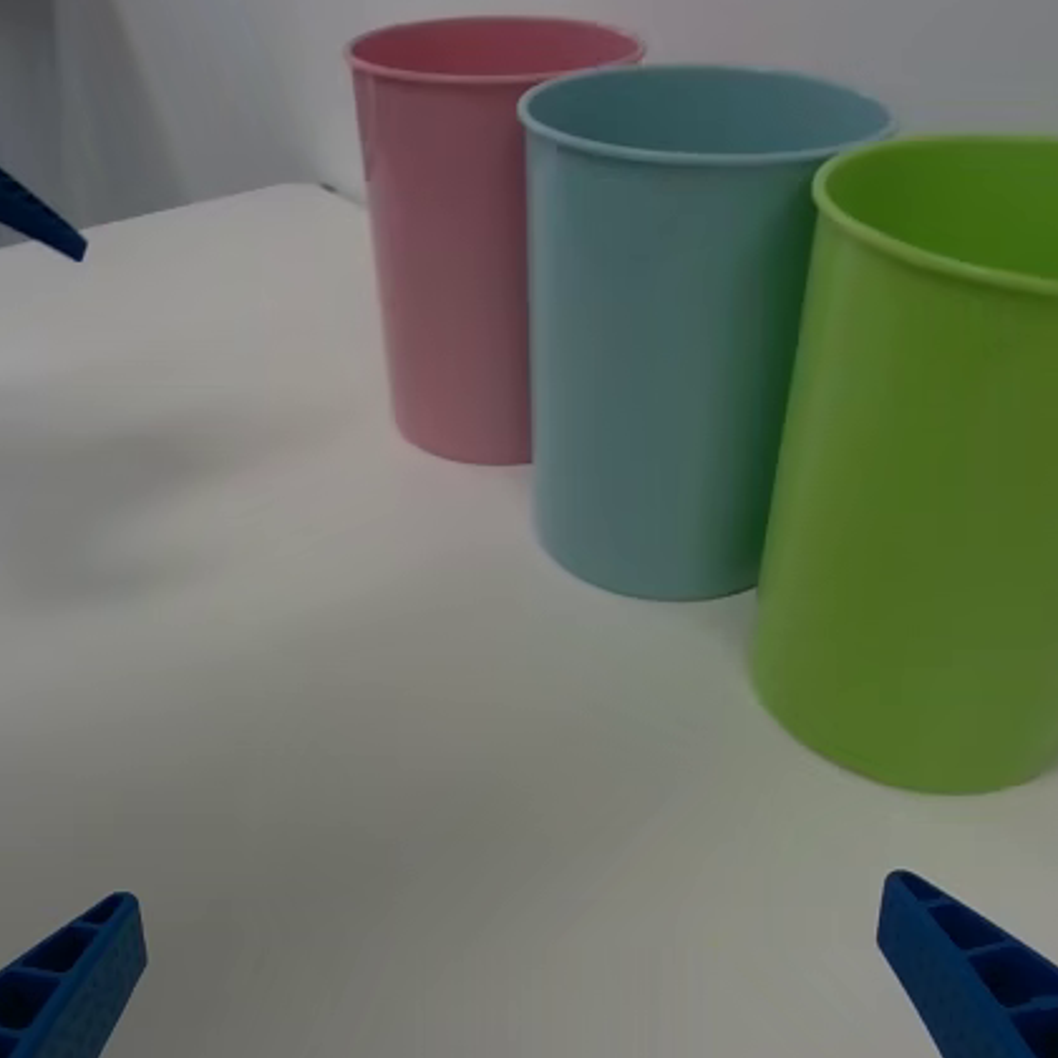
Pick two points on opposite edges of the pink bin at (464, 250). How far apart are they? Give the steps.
Actual size ≈ 24.9 cm
Opposite edges: (394, 413), (506, 15)
Size in the image = √((506 − 394)² + (413 − 15)²) = 413 px
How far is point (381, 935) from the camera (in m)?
0.370
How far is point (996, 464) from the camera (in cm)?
32.0
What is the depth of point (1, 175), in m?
0.493
